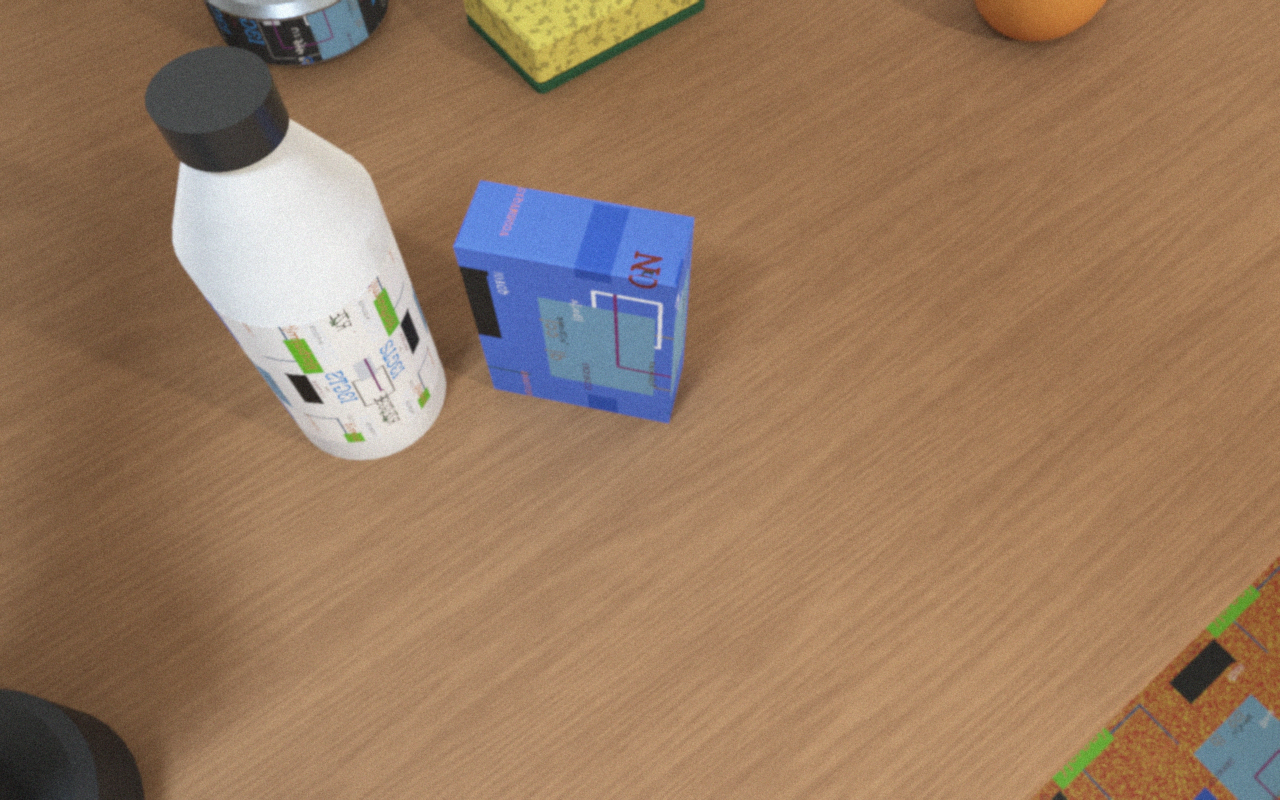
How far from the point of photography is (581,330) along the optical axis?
0.983ft

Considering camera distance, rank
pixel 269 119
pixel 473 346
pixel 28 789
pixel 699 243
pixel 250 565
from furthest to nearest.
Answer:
1. pixel 699 243
2. pixel 473 346
3. pixel 250 565
4. pixel 28 789
5. pixel 269 119

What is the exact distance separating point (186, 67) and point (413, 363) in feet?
0.384

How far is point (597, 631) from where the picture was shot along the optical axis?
0.306 metres

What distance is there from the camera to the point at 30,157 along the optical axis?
411 mm

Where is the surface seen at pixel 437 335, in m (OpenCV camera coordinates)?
(-0.082, -0.026, 0.364)

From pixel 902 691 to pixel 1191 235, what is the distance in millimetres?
243

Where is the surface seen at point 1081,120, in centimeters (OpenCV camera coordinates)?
(20.6, -13.1, 42.1)

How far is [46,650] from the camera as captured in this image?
0.303 metres

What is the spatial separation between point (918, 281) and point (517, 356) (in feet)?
0.564

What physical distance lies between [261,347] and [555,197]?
10.0 cm

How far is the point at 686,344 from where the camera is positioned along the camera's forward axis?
1.186 feet

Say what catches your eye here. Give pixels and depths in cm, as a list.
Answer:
- box [578,297]: 28.3 cm

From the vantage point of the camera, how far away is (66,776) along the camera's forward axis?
25.2 centimetres

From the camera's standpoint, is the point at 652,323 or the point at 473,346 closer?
the point at 652,323

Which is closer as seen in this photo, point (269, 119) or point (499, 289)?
point (269, 119)

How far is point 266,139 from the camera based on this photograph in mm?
223

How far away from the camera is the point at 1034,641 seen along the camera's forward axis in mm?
304
